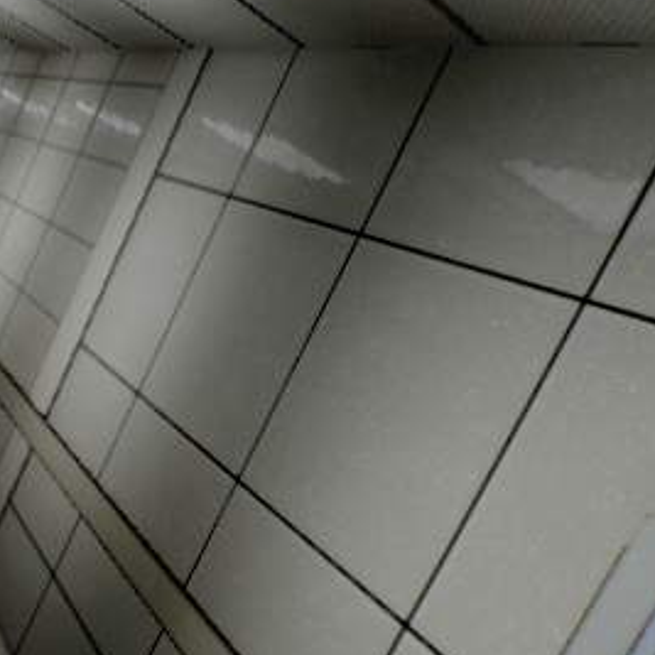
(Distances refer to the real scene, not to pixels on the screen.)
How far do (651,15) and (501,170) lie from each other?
543mm

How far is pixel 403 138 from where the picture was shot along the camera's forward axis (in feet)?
9.64

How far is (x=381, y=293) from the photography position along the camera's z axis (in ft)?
9.01

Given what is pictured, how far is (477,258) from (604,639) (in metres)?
1.13

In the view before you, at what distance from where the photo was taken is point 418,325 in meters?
2.59

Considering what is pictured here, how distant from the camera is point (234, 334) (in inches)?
127

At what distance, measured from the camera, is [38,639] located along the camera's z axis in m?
3.49

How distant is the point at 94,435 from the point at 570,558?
8.06 feet

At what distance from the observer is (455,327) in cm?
249

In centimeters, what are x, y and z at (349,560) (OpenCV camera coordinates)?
(5, 73, 244)

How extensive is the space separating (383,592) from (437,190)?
4.27ft

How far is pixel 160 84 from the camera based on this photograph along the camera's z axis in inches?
177

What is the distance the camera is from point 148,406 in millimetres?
3498

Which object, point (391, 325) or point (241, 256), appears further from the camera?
point (241, 256)

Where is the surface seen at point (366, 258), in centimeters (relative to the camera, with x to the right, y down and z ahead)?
(11, -23, 285)

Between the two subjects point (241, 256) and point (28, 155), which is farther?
point (28, 155)

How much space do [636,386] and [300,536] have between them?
3.69 feet

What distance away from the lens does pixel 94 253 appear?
4340mm

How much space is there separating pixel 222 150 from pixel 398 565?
224 cm

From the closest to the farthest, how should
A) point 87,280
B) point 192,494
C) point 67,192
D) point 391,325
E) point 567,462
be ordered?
point 567,462 < point 391,325 < point 192,494 < point 87,280 < point 67,192

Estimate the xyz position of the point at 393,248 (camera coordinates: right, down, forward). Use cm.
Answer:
(20, -25, 278)

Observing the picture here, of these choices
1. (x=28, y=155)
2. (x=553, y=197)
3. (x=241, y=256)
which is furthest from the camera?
(x=28, y=155)

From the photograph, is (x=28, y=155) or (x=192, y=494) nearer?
(x=192, y=494)
